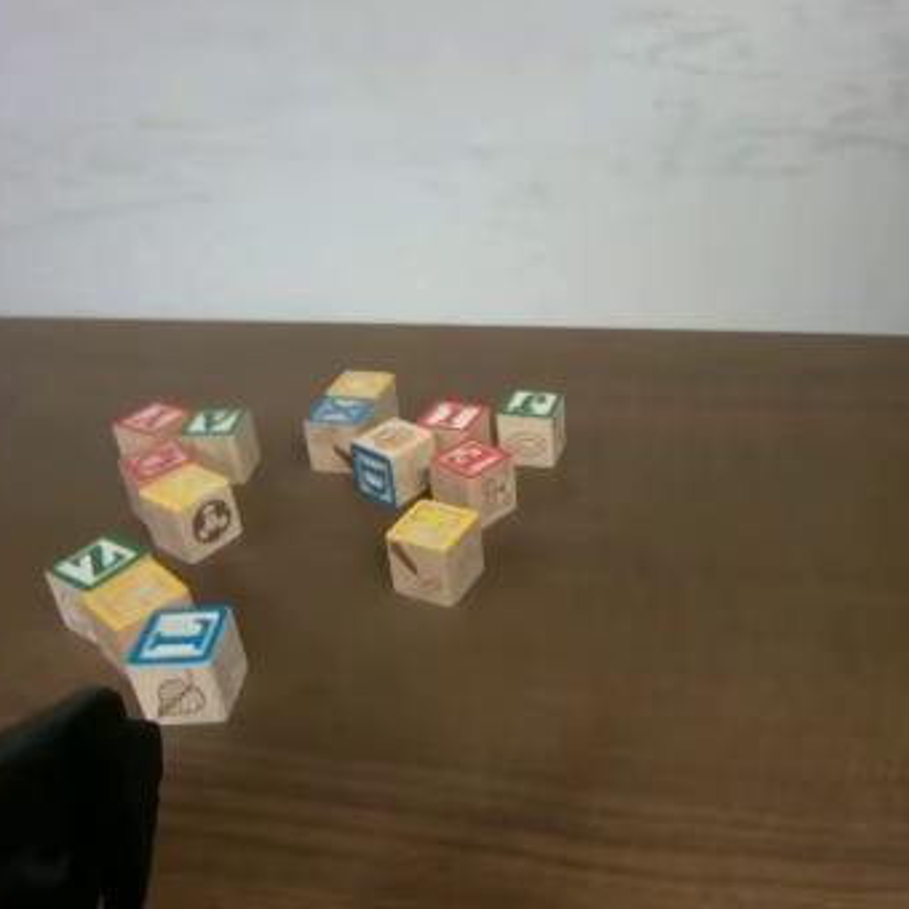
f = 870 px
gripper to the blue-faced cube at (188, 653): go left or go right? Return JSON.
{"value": "left"}
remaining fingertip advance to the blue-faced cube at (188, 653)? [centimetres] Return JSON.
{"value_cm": 17.3}
